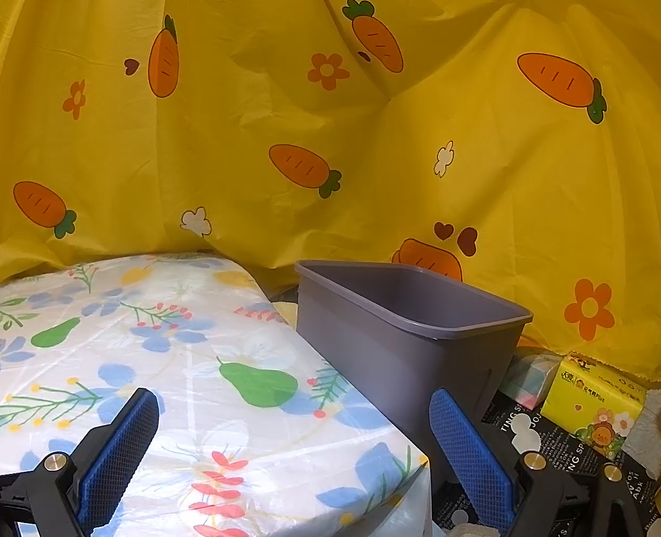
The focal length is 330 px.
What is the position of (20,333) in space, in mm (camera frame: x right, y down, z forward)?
(-423, 77, 296)

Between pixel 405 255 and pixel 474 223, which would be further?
pixel 405 255

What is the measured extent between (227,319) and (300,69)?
51.5 cm

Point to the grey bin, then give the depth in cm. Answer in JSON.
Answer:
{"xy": [406, 348], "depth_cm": 25.0}

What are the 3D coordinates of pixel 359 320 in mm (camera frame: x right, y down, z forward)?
(26, 46, 292)

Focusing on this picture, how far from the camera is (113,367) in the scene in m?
0.276

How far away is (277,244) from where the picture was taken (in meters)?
0.701

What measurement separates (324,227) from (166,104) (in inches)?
16.74

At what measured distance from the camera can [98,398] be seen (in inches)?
8.97

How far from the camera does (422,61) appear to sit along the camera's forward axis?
1.744 ft

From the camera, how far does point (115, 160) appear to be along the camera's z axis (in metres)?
0.474

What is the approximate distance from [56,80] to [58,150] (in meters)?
0.157

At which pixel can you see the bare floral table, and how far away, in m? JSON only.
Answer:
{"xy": [166, 359], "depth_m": 0.309}

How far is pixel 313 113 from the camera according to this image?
0.647 meters

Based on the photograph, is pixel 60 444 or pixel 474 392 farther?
pixel 474 392

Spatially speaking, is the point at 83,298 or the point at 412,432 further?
the point at 83,298

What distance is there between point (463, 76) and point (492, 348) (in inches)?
18.71

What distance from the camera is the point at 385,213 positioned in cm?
70.6

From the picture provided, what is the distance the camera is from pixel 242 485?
0.581ft
